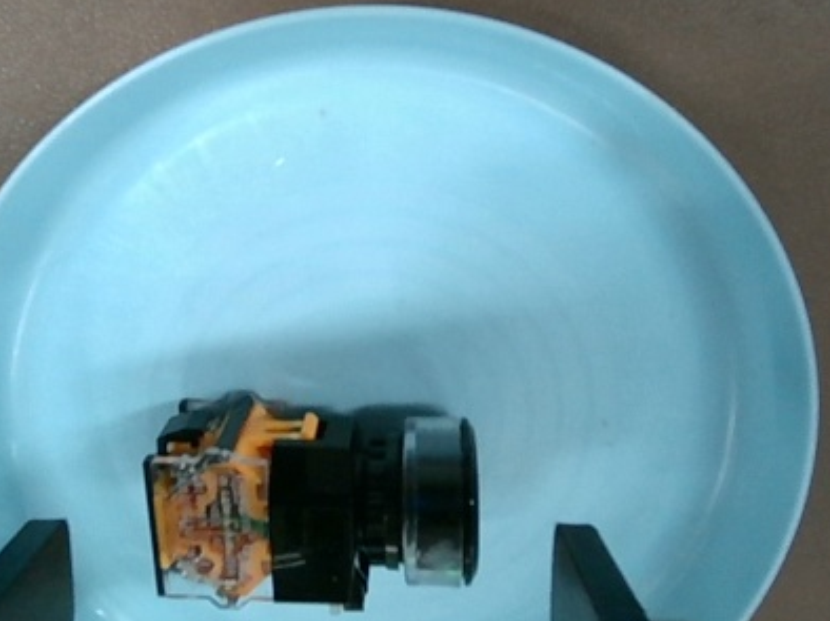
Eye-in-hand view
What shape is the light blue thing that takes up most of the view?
It is round.
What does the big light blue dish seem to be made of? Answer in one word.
Plastic
How far would my fingertips travel in a straight line to get to the orange switch located at 310,497?
1.5 cm.
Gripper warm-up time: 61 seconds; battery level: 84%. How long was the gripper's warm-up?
61 seconds
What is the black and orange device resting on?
It is resting on a light blue plate.
